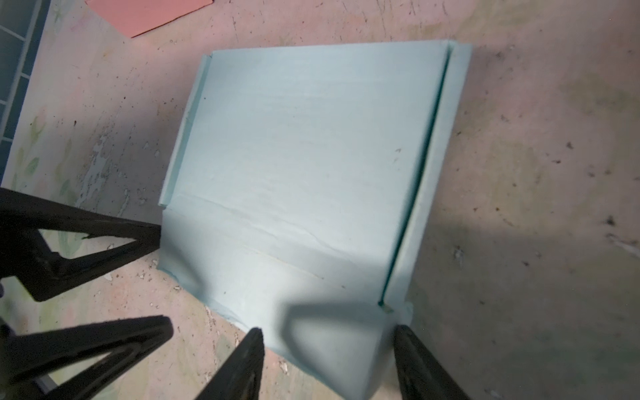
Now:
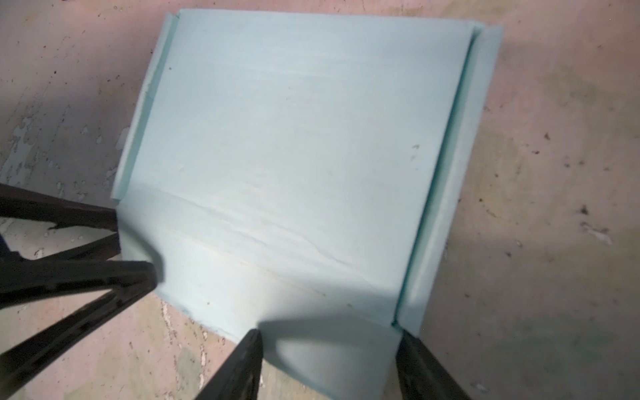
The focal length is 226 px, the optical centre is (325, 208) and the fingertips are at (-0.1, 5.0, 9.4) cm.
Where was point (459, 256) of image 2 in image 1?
[474, 263]
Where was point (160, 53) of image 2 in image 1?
[197, 87]
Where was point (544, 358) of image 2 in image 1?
[564, 370]
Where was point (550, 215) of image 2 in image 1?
[572, 225]
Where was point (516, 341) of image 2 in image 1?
[533, 351]
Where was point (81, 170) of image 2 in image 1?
[143, 179]
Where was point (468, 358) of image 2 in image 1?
[482, 364]
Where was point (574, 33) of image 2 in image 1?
[601, 39]
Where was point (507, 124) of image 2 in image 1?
[526, 134]
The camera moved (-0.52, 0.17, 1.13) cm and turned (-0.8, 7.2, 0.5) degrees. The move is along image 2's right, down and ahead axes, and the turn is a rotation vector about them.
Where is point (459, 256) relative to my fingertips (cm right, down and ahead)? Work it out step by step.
Match in image 1: (474, 263)
Lens distortion: small
Corrected for the turn = (474, 263) rotated by (0.8, -7.2, -0.5) degrees = (436, 255)
Disparity in x = 436 - 459 = -23 px
Pixels from centre = 436 - 325 = 111 px
Depth = (focal length * move right - pixels from centre * move ahead) / disparity = (226 * (-0.52) - 111 * 1.13) / (-23) = (-117.52 - 125.43) / (-23) = -242.95 / (-23) = 10.6 cm
Right of the camera ≈ 6.3 cm
Down from the camera ≈ 2.1 cm
Offset = (right, down, depth) - fingertips = (6.3, 2.1, 10.6) - (-0.1, 5.0, 9.4) = (6.4, -2.9, 1.2) cm
Between the fingers? no
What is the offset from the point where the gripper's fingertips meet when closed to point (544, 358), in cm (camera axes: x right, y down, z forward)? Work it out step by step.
Match in image 1: (564, 370)
Lens distortion: small
Corrected for the turn = (564, 370) rotated by (0.8, -7.2, -0.5) degrees = (510, 346)
Disparity in x = 510 - 544 = -34 px
Pixels from centre = 510 - 325 = 185 px
Depth = (focal length * move right - pixels from centre * move ahead) / disparity = (226 * (-0.52) - 185 * 1.13) / (-34) = (-117.52 - 209.05) / (-34) = -326.57 / (-34) = 9.6 cm
Right of the camera ≈ 9.4 cm
Down from the camera ≈ 6.0 cm
Offset = (right, down, depth) - fingertips = (9.4, 6.0, 9.6) - (-0.1, 5.0, 9.4) = (9.5, 1.0, 0.2) cm
Between the fingers? no
